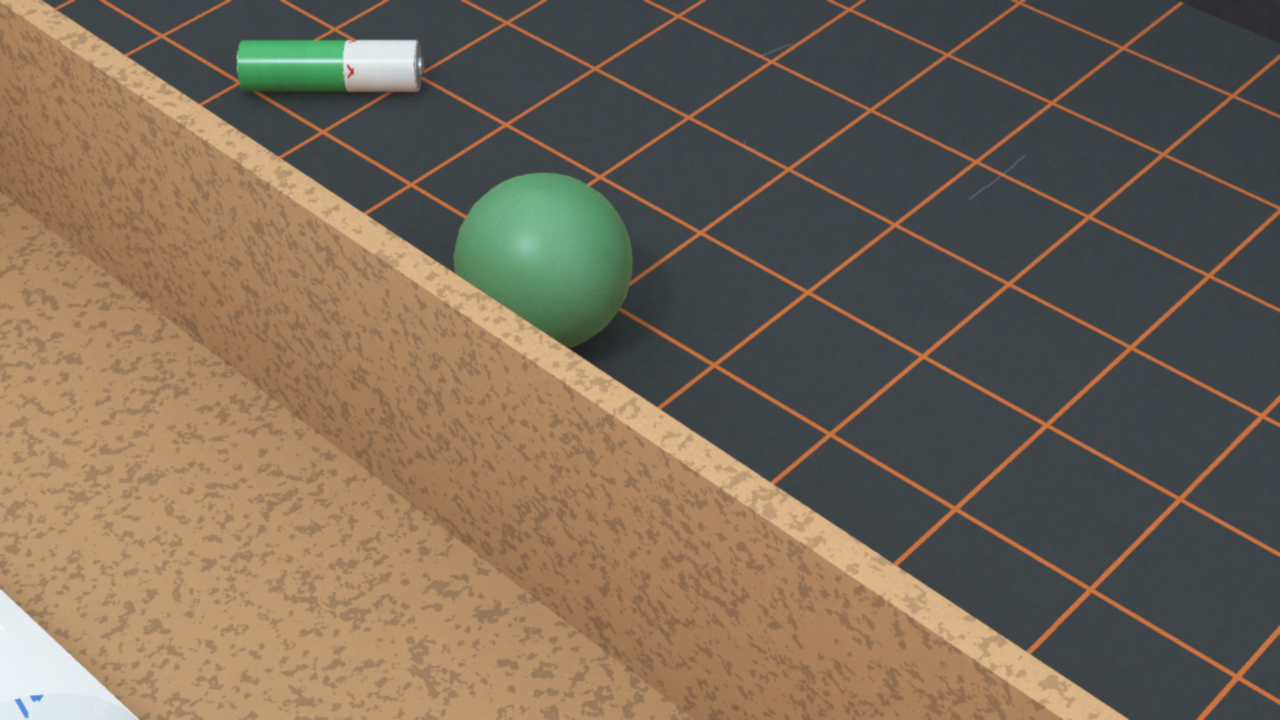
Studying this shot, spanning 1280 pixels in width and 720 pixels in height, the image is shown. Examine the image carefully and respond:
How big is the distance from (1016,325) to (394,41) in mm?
194

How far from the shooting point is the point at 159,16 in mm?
618

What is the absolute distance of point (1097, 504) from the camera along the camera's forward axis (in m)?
0.466

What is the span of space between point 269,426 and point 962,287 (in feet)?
0.573

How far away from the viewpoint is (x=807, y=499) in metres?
0.469

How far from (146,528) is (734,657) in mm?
145

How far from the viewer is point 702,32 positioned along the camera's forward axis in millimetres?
607

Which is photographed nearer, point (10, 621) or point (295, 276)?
point (10, 621)

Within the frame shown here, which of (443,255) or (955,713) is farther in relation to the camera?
(443,255)

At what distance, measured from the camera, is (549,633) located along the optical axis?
1.436 feet

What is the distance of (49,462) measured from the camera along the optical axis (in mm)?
477

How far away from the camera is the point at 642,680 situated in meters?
0.428

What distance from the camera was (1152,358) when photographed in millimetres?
501

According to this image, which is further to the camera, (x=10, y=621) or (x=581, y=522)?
(x=581, y=522)

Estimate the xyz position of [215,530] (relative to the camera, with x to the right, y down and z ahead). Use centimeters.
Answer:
(-9.4, 3.8, 46.1)

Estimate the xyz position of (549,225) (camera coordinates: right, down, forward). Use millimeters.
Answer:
(-21, -31, 478)

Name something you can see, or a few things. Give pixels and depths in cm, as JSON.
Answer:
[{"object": "battery", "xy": [330, 65], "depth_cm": 57.8}]
